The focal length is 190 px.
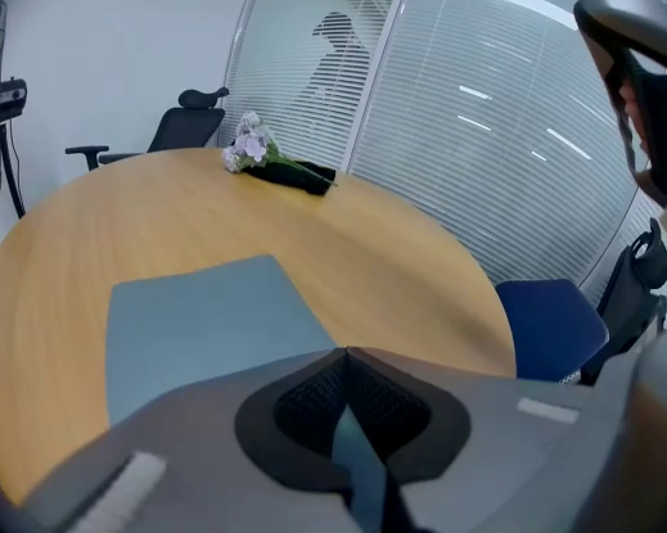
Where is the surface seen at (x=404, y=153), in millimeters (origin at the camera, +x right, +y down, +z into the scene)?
(266, -430, 634)

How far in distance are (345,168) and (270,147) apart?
42.5 centimetres

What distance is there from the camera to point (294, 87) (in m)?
0.72

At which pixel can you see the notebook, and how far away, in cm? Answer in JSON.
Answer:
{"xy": [203, 321], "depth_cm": 12.9}

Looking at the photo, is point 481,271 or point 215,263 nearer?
point 215,263

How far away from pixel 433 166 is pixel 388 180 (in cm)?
18.4

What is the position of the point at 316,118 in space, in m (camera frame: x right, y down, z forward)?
(-0.085, -0.675, 0.743)

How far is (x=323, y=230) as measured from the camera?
0.30 m

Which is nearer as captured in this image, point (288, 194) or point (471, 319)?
point (471, 319)

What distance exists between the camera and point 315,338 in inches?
5.87

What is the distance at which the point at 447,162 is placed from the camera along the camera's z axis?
564 mm

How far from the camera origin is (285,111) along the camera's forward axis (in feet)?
2.63

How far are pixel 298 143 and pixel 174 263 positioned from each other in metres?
0.91

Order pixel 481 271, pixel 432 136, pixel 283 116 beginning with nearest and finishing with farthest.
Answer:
pixel 481 271, pixel 432 136, pixel 283 116

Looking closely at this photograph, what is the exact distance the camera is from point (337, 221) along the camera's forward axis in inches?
13.41

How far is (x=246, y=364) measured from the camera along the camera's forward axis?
0.12m

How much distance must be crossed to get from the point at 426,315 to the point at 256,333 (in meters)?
0.18

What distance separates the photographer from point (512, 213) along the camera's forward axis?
0.51 metres
